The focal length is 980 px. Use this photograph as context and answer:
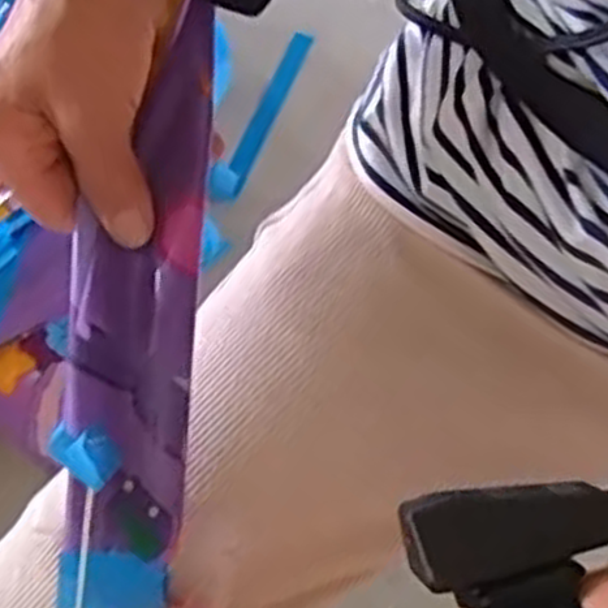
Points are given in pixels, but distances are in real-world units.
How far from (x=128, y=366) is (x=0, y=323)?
53.5 cm

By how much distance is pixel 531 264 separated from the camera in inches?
14.89

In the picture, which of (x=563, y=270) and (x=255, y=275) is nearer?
(x=563, y=270)

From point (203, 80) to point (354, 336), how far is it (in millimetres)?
124

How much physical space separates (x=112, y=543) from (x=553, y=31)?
9.65 inches

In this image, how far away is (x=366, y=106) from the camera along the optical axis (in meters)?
0.444

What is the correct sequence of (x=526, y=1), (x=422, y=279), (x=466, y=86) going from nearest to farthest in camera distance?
(x=526, y=1)
(x=466, y=86)
(x=422, y=279)

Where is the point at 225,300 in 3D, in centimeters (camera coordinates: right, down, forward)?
(-3.6, -0.1, 44.8)

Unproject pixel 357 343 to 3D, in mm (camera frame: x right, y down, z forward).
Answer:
(22, 17, 421)

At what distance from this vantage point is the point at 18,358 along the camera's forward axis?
0.886m

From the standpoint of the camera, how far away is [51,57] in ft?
1.130

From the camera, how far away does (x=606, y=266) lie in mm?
354

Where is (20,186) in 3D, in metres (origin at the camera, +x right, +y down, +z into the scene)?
(-0.108, -0.044, 0.370)

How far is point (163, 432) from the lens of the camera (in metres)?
0.386

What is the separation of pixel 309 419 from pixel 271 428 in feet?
0.056

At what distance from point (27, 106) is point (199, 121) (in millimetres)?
76

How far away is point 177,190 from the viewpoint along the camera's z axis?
39.8cm

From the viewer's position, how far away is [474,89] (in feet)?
1.248

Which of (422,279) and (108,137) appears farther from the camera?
(422,279)

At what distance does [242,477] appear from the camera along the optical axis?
1.321ft

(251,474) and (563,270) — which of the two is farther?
(251,474)

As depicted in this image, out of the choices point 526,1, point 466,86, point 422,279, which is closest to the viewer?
point 526,1

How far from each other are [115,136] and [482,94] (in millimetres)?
138
